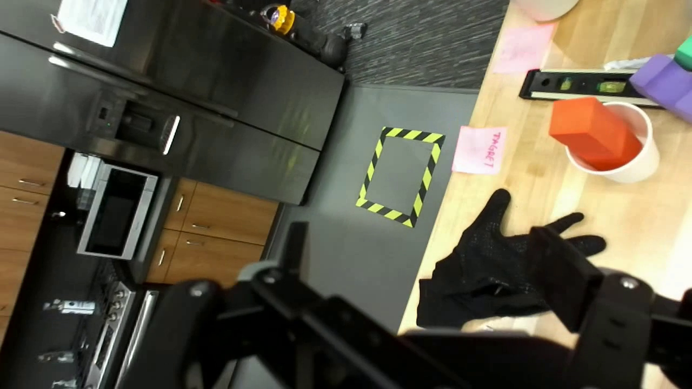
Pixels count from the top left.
[request] What distance is point x=145, y=123 from the camera at, in feet?
[reply] Looking through the camera, point x=145, y=123 is about 7.1 ft away.
[request] At what distance from the camera does point x=195, y=69 appear, in feet?
[reply] Point x=195, y=69 appears at a camera distance of 7.4 ft.
[request] What's the range from the camera to the glove at x=481, y=269, in feet?
[reply] In camera coordinates, the glove at x=481, y=269 has a depth of 1.8 ft.
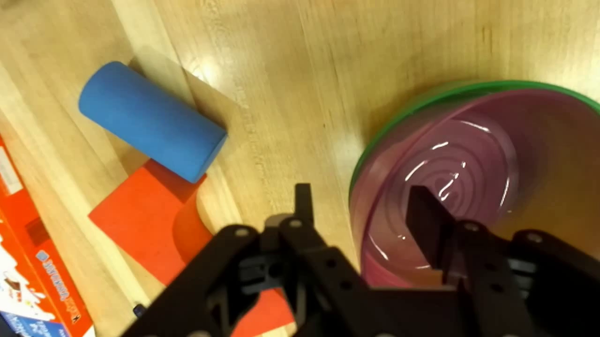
[request] What distance is the red block at x=141, y=216 from the camera at, in feet?
[reply] Looking through the camera, the red block at x=141, y=216 is about 0.8 ft away.
[request] At what distance from the camera does the blue cylinder at x=152, y=119 appear, in feet?
[reply] The blue cylinder at x=152, y=119 appears at a camera distance of 0.7 ft.
[request] What's the range from the camera to point x=511, y=158, in feet?
[reply] In camera coordinates, point x=511, y=158 has a depth of 0.6 ft.
